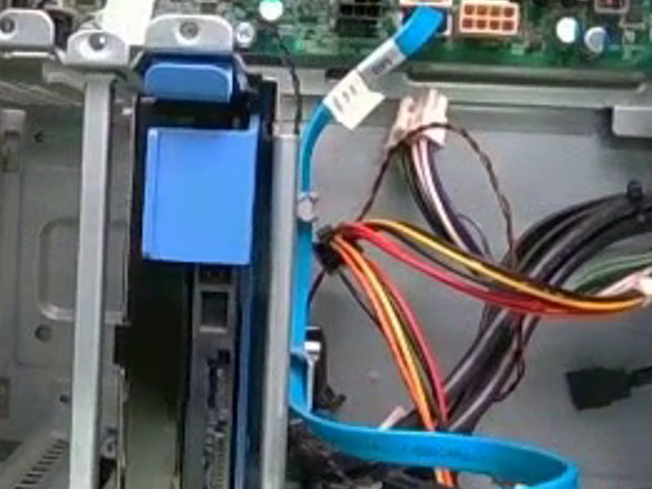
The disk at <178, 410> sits 0.20 m from the camera.
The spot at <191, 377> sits 0.20 m from the camera.
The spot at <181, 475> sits 0.20 m from the camera.
